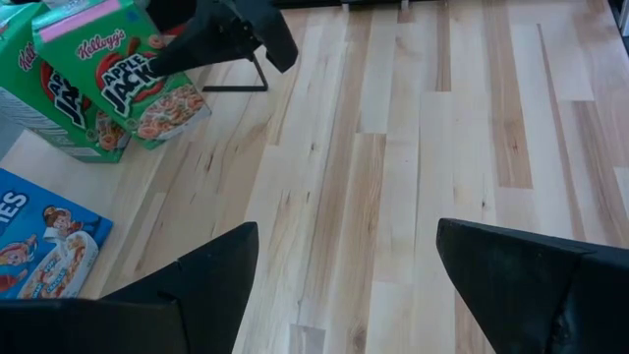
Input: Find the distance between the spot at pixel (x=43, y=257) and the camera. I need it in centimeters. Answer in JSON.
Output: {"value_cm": 22.1}
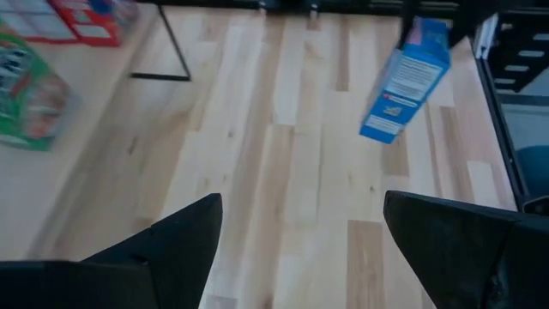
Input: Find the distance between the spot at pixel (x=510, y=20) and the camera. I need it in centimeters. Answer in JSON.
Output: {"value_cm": 56.7}
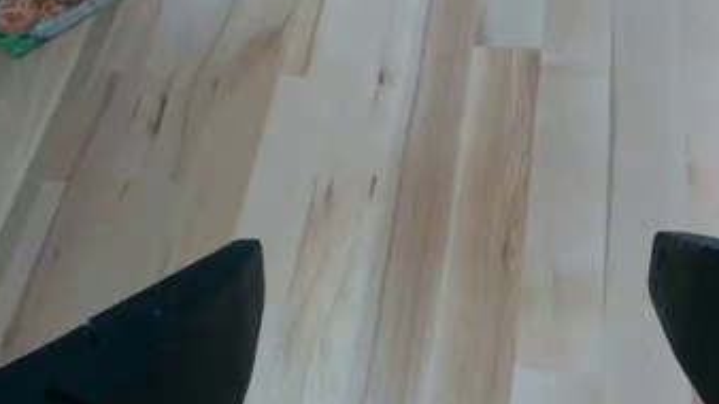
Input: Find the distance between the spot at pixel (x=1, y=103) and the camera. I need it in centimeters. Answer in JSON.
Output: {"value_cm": 31.5}
